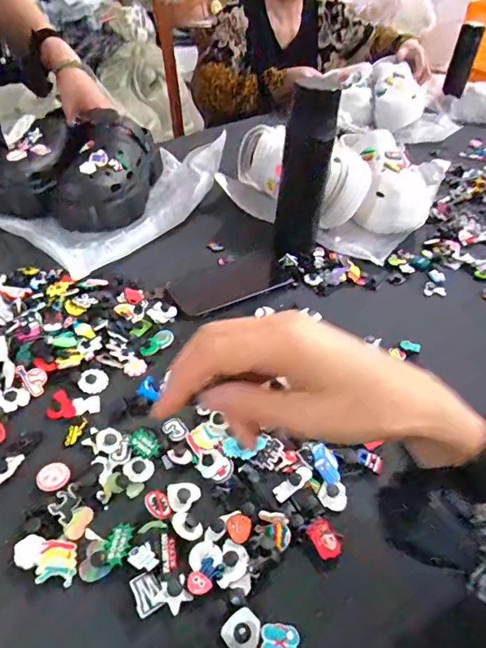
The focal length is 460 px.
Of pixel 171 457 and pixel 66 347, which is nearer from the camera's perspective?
pixel 171 457

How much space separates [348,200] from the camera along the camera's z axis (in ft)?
2.21

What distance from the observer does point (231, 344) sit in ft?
0.74

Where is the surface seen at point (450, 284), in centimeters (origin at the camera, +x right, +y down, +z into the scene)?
(29.6, -5.7, 65.5)

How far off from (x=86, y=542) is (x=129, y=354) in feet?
0.67

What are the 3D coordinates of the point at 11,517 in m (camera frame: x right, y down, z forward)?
(-0.186, 0.155, 0.368)

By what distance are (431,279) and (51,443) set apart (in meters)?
0.53

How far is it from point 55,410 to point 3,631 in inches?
7.29

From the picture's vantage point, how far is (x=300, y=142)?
1.983ft

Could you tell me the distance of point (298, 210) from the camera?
66.7cm

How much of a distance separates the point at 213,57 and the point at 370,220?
78.7 cm

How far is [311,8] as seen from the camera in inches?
49.74

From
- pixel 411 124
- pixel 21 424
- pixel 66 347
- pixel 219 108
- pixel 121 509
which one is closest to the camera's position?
pixel 121 509

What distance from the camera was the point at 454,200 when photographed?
859mm

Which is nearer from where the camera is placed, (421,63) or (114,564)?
(114,564)

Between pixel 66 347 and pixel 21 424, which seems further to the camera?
pixel 66 347

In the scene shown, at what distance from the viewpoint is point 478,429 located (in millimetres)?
248

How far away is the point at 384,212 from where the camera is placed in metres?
0.69

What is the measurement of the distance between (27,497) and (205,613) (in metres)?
0.17

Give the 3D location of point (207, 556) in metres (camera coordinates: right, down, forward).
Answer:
(-0.028, 0.180, 0.356)

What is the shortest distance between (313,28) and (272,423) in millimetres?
1396

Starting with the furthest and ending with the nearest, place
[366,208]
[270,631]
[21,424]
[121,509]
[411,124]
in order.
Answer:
[411,124] → [366,208] → [21,424] → [121,509] → [270,631]

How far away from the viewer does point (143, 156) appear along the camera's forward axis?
29.74 inches
